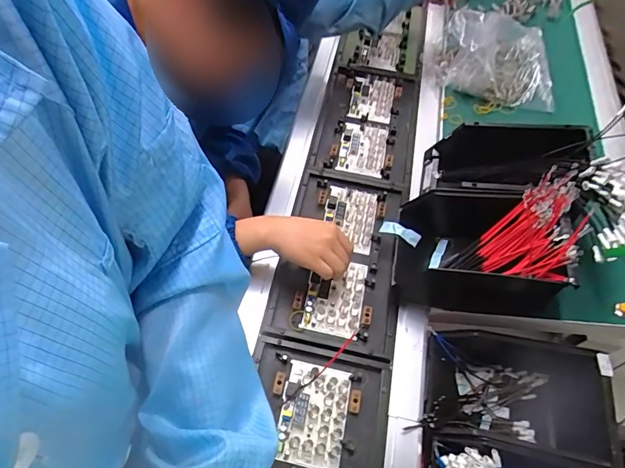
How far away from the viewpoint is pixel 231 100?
0.671m

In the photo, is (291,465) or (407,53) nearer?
(291,465)

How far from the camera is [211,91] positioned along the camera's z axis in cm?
67.7

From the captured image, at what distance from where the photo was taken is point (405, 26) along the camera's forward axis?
108.6 cm

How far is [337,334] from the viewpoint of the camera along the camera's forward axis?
2.029 ft

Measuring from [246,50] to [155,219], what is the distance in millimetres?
402

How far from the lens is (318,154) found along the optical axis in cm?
81.8

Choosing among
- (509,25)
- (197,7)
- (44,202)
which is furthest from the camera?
(509,25)

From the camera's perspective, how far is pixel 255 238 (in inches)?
23.68

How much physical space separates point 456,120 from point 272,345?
0.613 metres

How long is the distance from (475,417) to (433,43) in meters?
0.842

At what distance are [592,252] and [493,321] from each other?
0.542ft

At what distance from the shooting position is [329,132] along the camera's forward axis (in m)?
0.853

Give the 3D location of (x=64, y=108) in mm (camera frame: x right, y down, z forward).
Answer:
(-114, -57, 185)

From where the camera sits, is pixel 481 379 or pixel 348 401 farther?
pixel 481 379

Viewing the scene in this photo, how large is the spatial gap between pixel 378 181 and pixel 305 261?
0.286 metres

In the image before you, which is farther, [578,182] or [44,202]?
[578,182]

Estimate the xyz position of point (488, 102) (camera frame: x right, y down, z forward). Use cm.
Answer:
(37.2, -27.6, 93.3)

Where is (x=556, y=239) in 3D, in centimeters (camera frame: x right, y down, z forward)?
(33.1, 1.1, 58.3)

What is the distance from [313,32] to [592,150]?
1.900ft

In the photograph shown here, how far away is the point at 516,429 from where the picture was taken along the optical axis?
628 millimetres

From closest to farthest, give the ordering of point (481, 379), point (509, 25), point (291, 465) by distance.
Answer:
1. point (291, 465)
2. point (481, 379)
3. point (509, 25)

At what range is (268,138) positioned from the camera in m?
1.151
